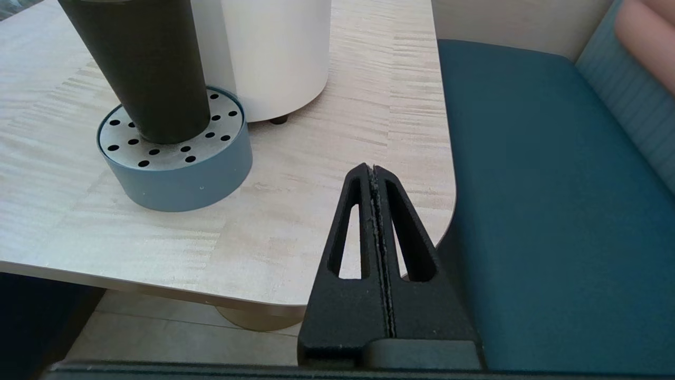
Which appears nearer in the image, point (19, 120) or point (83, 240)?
point (83, 240)

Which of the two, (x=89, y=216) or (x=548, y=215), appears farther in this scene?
(x=548, y=215)

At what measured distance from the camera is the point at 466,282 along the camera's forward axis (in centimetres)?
53.0

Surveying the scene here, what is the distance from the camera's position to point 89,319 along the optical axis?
3.146ft

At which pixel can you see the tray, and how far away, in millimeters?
(173, 159), 267 millimeters

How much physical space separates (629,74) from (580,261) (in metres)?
0.677

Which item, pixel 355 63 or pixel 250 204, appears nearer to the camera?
pixel 250 204

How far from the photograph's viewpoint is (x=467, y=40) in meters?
1.166

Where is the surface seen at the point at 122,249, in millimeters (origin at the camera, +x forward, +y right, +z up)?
(263, -168, -46)

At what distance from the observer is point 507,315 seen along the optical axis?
482 mm

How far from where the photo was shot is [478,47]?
105.0 centimetres

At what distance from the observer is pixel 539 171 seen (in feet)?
2.260

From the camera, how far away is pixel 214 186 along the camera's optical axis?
28.8cm

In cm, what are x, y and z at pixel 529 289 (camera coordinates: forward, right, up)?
(51.2, 29.2, -15.0)

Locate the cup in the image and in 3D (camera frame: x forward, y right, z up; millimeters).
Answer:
(145,69), at (226, -129, 82)

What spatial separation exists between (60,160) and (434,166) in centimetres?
37.0

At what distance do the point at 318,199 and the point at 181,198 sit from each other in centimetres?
11.6

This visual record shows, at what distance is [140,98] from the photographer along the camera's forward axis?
24.2 centimetres

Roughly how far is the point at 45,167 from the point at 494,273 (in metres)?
0.584
